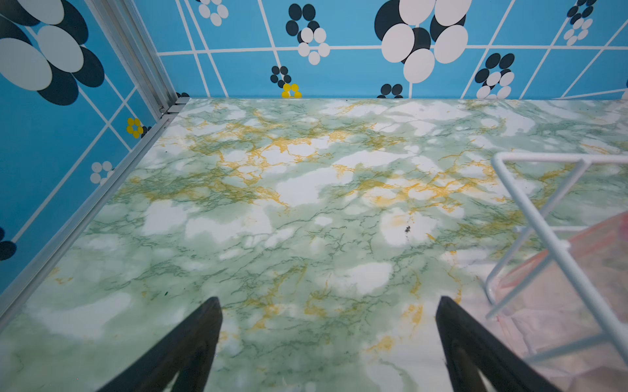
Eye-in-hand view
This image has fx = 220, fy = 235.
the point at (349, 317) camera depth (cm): 16.9
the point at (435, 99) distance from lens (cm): 39.7
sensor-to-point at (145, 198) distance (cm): 24.1
